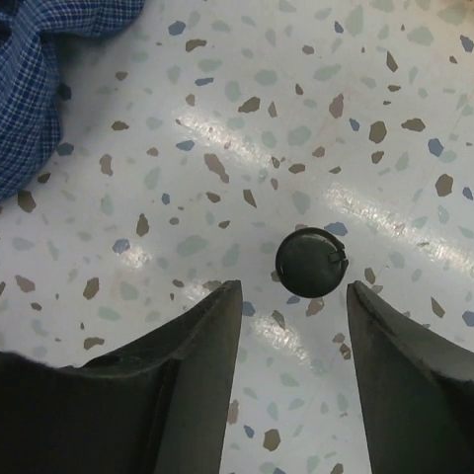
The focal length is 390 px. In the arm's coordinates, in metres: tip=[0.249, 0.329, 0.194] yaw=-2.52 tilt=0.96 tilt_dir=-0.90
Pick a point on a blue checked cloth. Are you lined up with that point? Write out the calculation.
Blue checked cloth: at (17, 132)
Spot straight below the gripper: (302, 284)
Error right in the picture ≈ -0.215 m
Error up in the picture ≈ 0.110 m
Picture right, in the arm's axes = (cos(yaw), sin(yaw)) = (cos(-2.52), sin(-2.52)) = (-0.813, -0.582)
Picture up, in the arm's axes = (-sin(yaw), cos(yaw)) = (0.582, -0.813)
Move = error right × picture right + error up × picture up = -0.215 × (-0.813, -0.582) + 0.110 × (0.582, -0.813) = (0.239, 0.036) m
Target = tip + move = (0.249, 0.329) + (0.239, 0.036) = (0.488, 0.365) m
Length of the move = √(0.239² + 0.036²) = 0.242 m
Lined up (within 0.02 m)? 0.242 ≥ 0.02, so no
